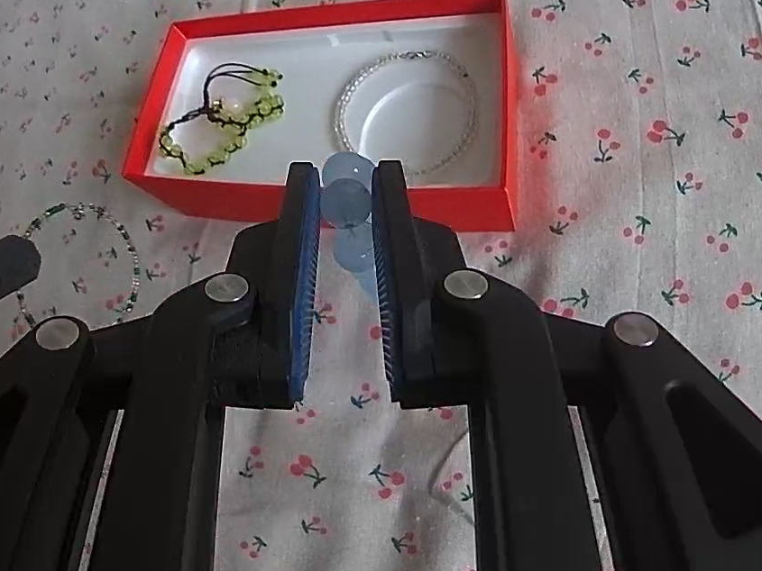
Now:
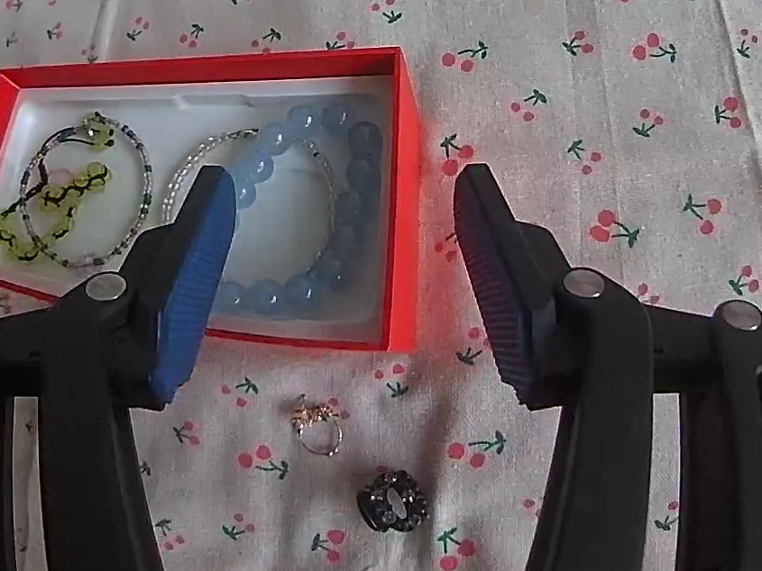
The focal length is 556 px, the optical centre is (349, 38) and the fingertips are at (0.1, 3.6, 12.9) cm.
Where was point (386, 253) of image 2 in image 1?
[501, 149]
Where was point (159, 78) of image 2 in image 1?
[315, 23]
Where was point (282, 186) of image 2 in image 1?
[423, 97]
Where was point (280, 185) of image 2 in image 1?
[422, 96]
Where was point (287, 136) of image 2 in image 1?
[424, 61]
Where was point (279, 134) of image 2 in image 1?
[417, 61]
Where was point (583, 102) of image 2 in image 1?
[639, 41]
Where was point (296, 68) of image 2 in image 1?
[428, 9]
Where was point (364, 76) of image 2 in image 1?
[481, 13]
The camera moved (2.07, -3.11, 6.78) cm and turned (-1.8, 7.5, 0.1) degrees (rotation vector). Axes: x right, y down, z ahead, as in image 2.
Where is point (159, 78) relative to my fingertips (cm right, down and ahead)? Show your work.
In image 1: (315, 23)
Lens distortion: too large to triangulate
Depth ≈ 20.0 cm
Right of the camera ≈ -7.2 cm
Down from the camera ≈ 1.5 cm
From the fingertips = (right, down, depth) - fingertips = (-7.2, 1.5, 20.0) - (0.1, 3.6, 12.9) = (-7.3, -2.1, 7.1) cm
Between the fingers? no
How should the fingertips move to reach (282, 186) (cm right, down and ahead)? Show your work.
In image 1: (423, 97)
Lens distortion: small
Corrected for the turn = (423, 97) rotated by (1.8, -7.5, -0.1) degrees = (350, 79)
Disparity in y = 79 - 186 = -107 px
Pixels from centre = 79 - 38 = 41 px
Depth = (focal length × move down - pixels from centre × move ahead) / disparity = (556 × (-3.11) - 41 × 6.78) / (-107) = (-1729.16 - 277.98) / (-107) = -2007.14 / (-107) = 18.8 cm
Right of the camera ≈ -2.3 cm
Down from the camera ≈ 5.2 cm
From the fingertips = (right, down, depth) - fingertips = (-2.3, 5.2, 18.8) - (0.1, 3.6, 12.9) = (-2.4, 1.6, 5.9) cm
Between the fingers? no
